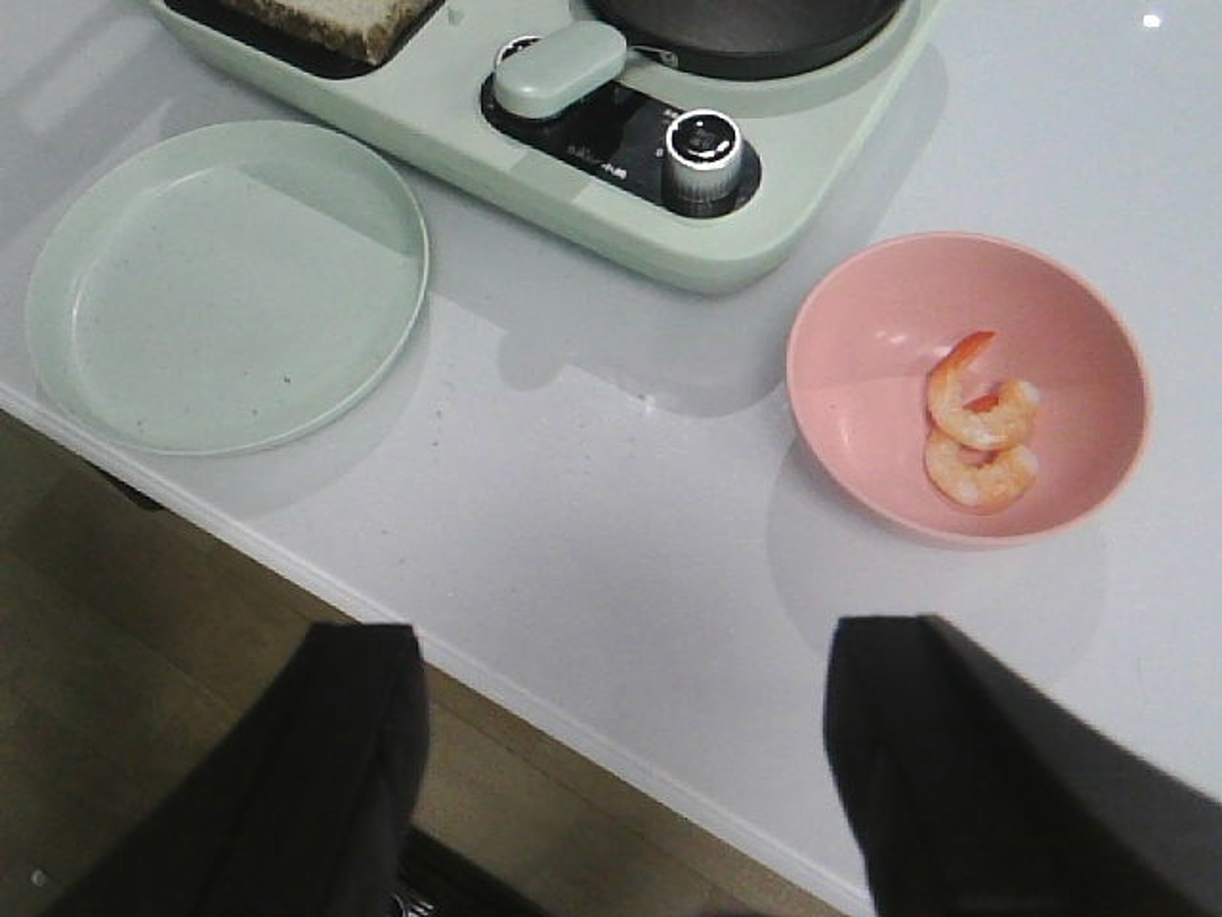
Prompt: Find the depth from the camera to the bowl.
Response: 407 millimeters

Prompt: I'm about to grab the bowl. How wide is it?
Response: 132 millimeters

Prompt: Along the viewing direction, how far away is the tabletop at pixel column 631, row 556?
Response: 396 millimeters

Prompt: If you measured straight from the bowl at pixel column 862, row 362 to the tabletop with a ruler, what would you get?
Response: 131 millimeters

